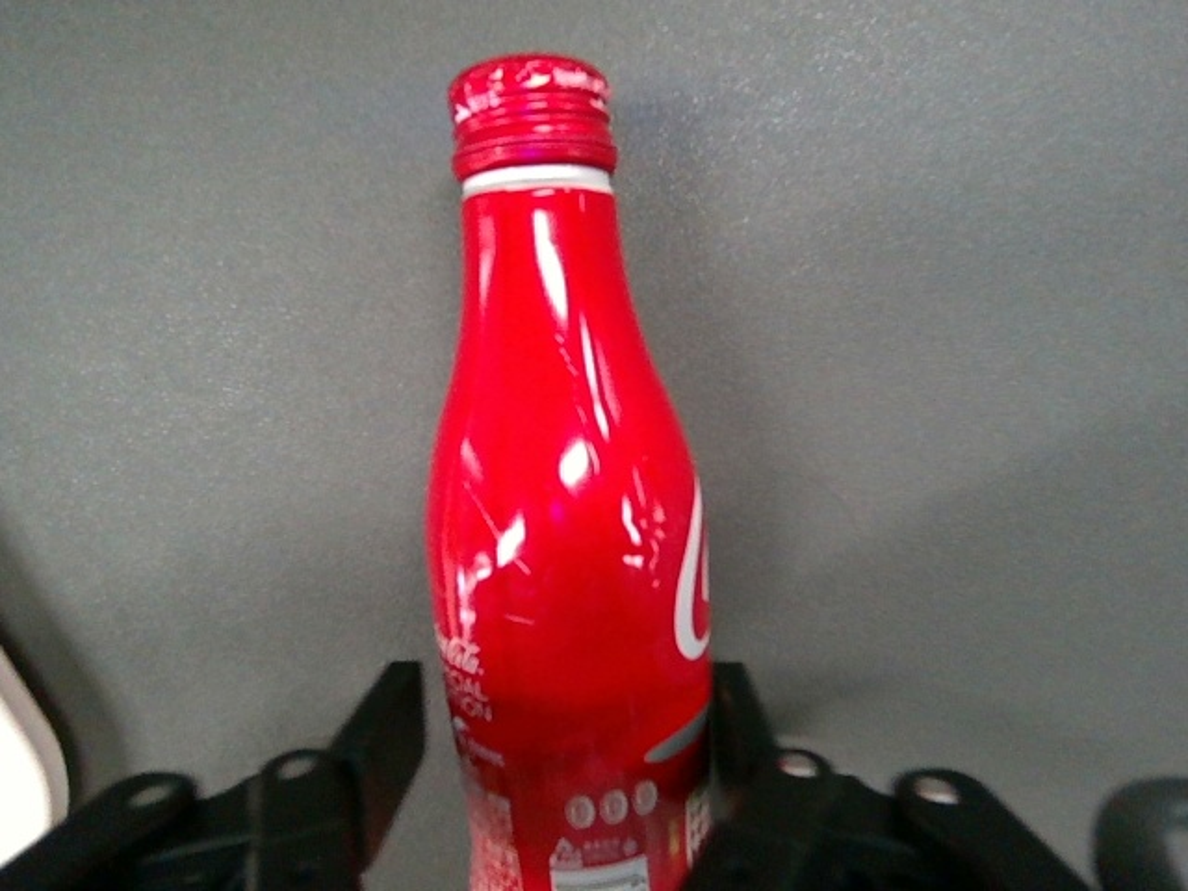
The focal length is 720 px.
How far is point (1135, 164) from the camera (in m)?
0.145
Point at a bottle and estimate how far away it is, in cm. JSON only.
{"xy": [563, 524], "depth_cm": 10.9}
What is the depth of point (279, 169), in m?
0.152
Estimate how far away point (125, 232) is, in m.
0.155
